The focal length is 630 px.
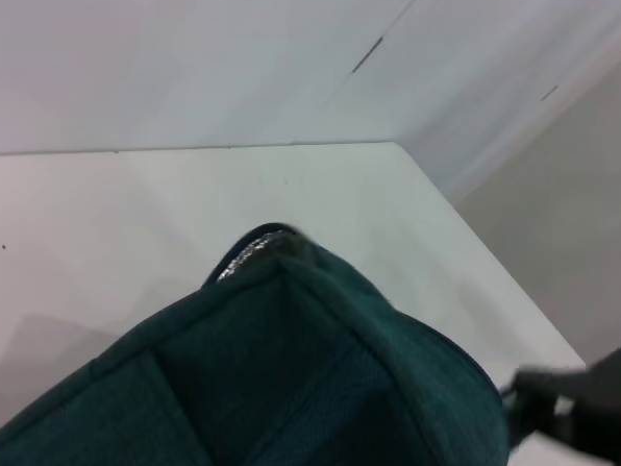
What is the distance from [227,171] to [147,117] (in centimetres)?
10.9

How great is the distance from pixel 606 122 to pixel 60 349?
1349 mm

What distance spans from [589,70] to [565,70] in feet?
0.52

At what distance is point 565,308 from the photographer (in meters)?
1.52

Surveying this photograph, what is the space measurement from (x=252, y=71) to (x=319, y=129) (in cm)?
18.5

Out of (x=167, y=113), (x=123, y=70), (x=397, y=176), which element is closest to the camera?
(x=123, y=70)

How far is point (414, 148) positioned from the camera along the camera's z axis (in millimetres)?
949

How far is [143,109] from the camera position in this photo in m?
0.46

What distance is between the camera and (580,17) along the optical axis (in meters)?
0.90

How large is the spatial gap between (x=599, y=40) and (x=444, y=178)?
13.86 inches

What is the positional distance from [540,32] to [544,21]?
3.0cm

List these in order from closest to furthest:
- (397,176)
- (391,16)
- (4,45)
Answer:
(4,45) < (391,16) < (397,176)

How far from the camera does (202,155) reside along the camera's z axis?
1.812 feet

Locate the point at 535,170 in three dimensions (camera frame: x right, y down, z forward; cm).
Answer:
(52.4, -14.6, 149.0)

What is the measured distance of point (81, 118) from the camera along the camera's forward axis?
425mm

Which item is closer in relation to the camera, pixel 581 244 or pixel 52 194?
pixel 52 194

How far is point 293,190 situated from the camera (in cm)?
61.6

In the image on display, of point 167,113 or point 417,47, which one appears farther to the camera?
point 417,47

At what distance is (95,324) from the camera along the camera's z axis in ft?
1.23

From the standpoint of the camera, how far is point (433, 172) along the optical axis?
1.15m

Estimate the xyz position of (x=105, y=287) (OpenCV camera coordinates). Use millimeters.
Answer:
(-127, 34, 397)

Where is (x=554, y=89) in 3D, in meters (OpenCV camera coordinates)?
(0.454, -0.268, 1.192)
